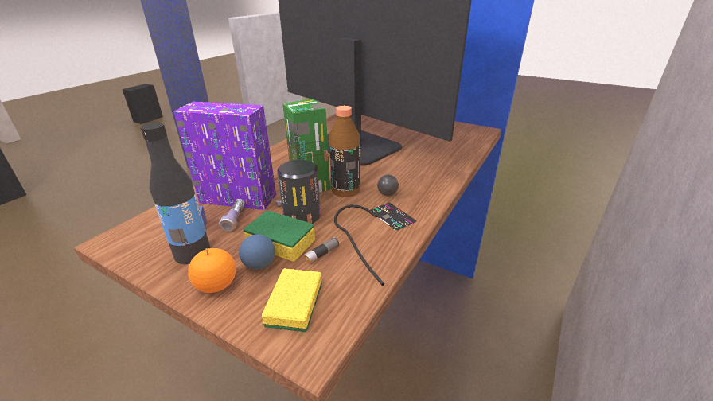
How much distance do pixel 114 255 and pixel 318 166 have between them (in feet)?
1.323

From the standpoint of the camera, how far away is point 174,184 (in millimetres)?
537

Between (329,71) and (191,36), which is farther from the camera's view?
(191,36)

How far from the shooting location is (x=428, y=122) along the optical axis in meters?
0.812

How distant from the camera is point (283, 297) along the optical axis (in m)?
0.510

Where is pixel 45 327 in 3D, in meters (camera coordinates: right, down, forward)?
(-1.084, 0.443, 1.265)

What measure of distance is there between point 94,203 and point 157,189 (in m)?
1.817

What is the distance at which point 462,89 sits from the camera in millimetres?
1130

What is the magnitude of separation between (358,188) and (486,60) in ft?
1.956

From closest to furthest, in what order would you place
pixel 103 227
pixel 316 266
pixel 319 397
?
1. pixel 319 397
2. pixel 316 266
3. pixel 103 227

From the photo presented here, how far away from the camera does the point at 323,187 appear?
80.2 cm

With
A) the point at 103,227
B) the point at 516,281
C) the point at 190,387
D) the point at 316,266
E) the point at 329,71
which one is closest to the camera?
the point at 316,266

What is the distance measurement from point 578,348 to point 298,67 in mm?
1055

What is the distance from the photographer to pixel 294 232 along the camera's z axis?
619mm

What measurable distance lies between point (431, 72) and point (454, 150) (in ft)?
0.944

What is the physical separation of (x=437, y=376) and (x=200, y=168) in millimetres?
899

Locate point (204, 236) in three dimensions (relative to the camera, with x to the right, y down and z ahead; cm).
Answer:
(-25.6, 6.1, 61.2)

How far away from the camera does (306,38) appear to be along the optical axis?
98.6cm

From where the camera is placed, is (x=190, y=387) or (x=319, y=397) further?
(x=190, y=387)

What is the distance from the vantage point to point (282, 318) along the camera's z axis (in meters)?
0.481

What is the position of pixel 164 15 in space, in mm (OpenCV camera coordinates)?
(-943, -908, 1780)

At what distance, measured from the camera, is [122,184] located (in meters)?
2.138

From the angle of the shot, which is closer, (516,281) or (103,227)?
(516,281)
